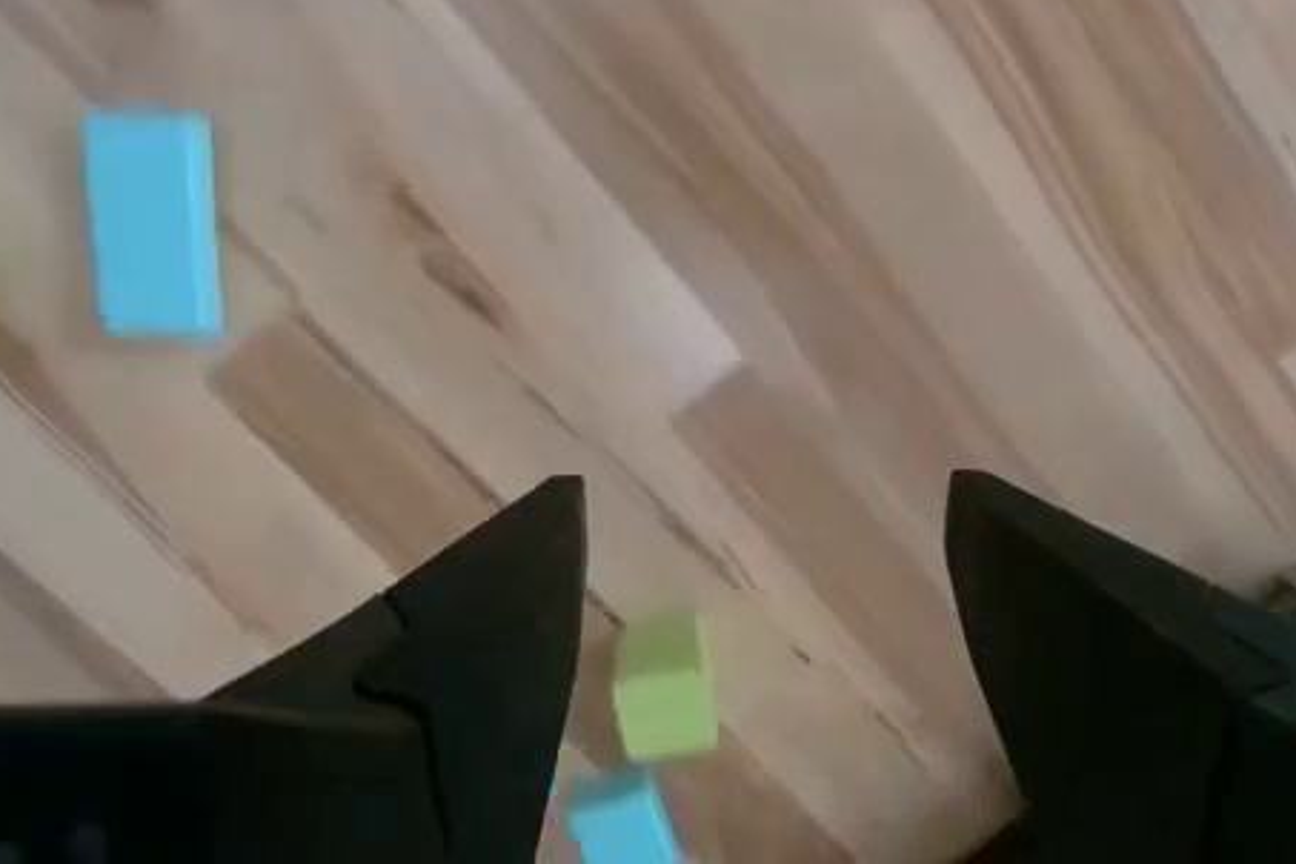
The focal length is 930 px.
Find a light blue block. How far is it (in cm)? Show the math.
Pixel: (147, 147)
Edges: (144, 111), (161, 336)
Size in the image = √((161 − 144)² + (336 − 111)²) = 226 px
True size ≈ 6.2 cm
Depth = focal length × true size ÷ size in the image = 930 × 6.2 ÷ 226 = 25.5 cm
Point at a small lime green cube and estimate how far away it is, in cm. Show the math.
Pixel: (662, 662)
Edges: (651, 619), (673, 758)
Size in the image = √((673 − 651)² + (758 − 619)²) = 141 px
True size ≈ 4.4 cm
Depth = focal length × true size ÷ size in the image = 930 × 4.4 ÷ 141 = 29.0 cm
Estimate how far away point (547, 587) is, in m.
0.086
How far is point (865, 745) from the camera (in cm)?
33.1
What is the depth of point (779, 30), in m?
0.266
